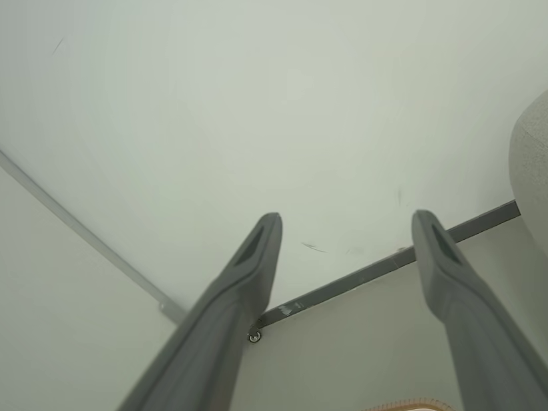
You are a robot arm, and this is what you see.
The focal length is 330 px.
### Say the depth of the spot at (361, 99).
0.677m.

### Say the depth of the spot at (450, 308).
0.079m.

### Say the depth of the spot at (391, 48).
0.619m.

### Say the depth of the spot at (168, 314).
1.074m.

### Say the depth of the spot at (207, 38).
0.693m.

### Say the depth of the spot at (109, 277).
1.013m.

